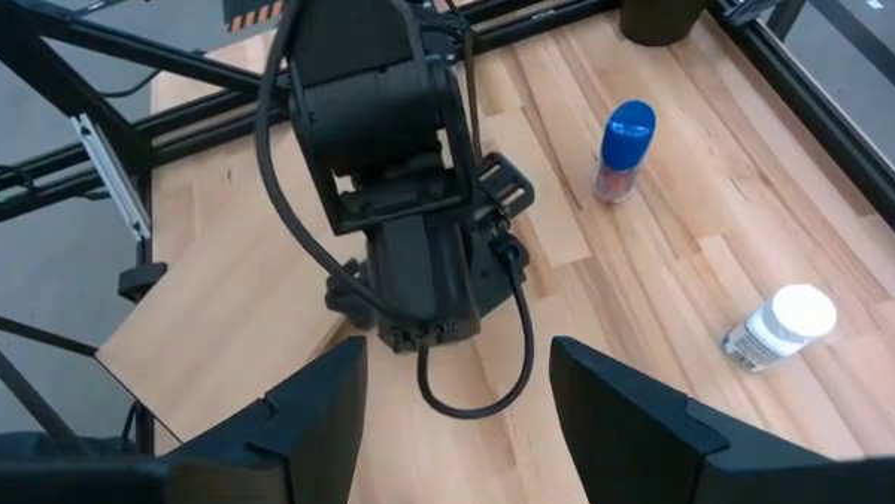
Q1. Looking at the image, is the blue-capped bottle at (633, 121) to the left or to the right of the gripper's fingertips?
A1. right

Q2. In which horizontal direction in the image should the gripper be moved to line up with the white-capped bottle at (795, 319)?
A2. right

